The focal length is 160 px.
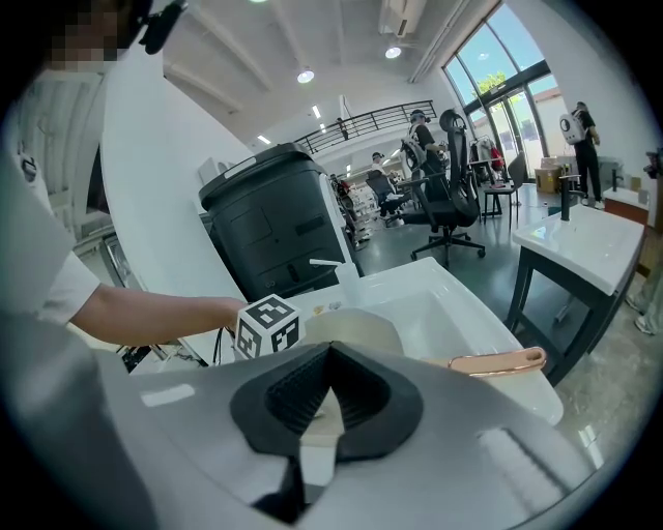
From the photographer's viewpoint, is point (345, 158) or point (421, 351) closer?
point (421, 351)

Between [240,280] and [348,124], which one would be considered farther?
[348,124]

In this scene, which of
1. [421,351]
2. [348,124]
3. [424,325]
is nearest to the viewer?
[421,351]

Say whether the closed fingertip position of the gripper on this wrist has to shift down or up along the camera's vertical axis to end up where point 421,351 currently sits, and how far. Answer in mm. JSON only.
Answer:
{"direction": "down", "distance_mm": 136}

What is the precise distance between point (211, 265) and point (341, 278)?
0.48 meters

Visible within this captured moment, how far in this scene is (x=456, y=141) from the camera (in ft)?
2.36

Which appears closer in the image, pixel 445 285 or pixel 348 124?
pixel 445 285

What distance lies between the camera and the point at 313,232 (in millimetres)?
609

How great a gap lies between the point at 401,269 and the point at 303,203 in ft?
1.40

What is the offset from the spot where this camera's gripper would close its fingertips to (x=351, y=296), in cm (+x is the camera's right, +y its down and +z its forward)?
(6.0, 2.8, 30.2)

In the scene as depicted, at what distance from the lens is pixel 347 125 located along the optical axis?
4081 millimetres

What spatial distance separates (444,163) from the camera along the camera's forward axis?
58.11 inches

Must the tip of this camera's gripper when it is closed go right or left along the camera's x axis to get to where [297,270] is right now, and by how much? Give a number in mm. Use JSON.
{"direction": "left", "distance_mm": 133}

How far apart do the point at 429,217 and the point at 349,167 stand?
4.82m

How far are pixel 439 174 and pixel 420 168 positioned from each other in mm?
543

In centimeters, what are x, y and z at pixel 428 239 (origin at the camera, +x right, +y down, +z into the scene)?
(117.0, -32.1, 170.2)

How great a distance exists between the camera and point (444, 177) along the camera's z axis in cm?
116.4

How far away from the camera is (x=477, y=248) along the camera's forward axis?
3.741 feet

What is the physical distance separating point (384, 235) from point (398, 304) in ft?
7.35

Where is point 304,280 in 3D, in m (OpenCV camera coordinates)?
(-0.116, 0.059, 0.652)

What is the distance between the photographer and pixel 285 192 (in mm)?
545

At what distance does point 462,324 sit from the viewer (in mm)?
233

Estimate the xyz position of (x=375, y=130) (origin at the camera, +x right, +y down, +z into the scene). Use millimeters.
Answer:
(1432, -4414, 4055)

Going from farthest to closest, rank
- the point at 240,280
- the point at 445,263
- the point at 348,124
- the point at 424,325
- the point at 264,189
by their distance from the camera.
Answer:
the point at 348,124
the point at 445,263
the point at 240,280
the point at 264,189
the point at 424,325

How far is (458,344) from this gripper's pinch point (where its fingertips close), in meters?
0.28

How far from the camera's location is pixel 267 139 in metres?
4.25

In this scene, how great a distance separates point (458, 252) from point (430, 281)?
1.28 m
